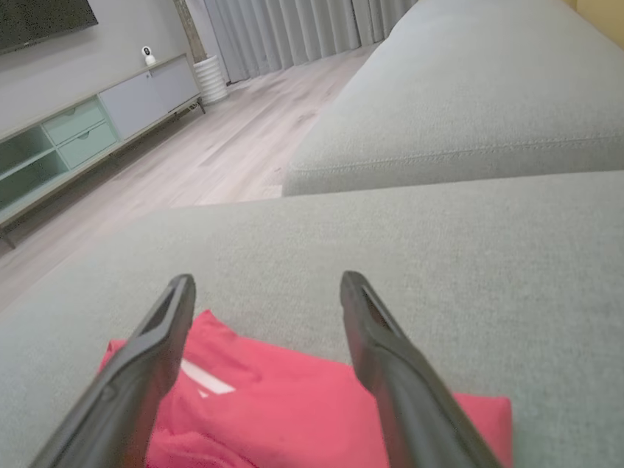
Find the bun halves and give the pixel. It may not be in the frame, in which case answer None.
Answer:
None
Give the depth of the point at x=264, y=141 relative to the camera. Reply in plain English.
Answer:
The point at x=264, y=141 lies at roughly 1.99 m from the camera.
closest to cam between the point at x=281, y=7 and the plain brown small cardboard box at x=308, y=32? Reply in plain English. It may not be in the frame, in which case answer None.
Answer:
None
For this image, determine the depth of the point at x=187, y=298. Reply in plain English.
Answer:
The depth of the point at x=187, y=298 is 0.10 m.
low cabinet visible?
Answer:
Yes
